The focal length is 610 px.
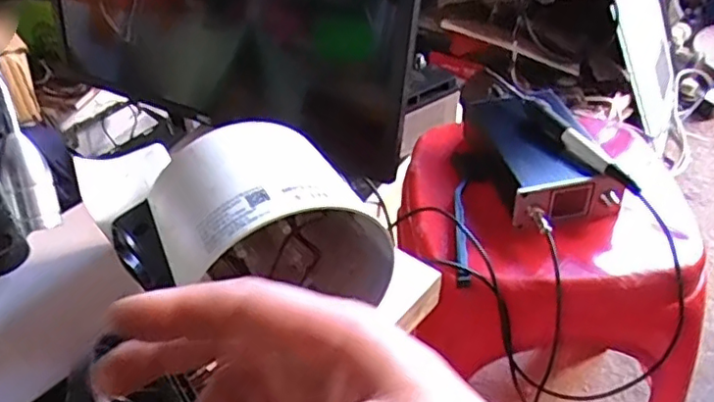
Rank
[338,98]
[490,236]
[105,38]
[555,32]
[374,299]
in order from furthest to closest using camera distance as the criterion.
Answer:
[555,32]
[105,38]
[338,98]
[490,236]
[374,299]

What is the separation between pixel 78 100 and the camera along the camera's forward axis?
107.3cm

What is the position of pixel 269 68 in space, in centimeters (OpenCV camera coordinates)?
(-19.4, -29.4, 136.1)

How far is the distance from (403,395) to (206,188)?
216 millimetres

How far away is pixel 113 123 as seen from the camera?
116.8cm

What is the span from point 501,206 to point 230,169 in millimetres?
298

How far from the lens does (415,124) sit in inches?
33.03

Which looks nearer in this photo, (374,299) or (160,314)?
(160,314)

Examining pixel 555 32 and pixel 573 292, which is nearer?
pixel 573 292

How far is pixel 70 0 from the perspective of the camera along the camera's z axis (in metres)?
1.070

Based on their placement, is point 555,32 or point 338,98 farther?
point 555,32

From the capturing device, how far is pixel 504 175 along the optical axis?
56.5 centimetres

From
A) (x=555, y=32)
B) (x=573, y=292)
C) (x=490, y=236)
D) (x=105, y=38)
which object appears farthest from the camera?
(x=555, y=32)

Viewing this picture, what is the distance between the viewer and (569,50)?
1.215 m

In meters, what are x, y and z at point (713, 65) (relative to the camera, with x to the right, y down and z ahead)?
(0.807, -0.307, 1.391)

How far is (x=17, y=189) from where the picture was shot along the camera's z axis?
0.372 meters

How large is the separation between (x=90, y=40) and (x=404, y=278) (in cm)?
84.8

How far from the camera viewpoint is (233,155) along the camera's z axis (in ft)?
1.198

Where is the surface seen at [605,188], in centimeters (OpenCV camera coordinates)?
(22.1, -1.1, 54.5)

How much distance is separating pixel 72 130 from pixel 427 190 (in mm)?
774

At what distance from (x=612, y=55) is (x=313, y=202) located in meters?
1.125

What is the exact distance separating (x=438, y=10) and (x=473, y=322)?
1.017 m

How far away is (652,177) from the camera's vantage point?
0.595m
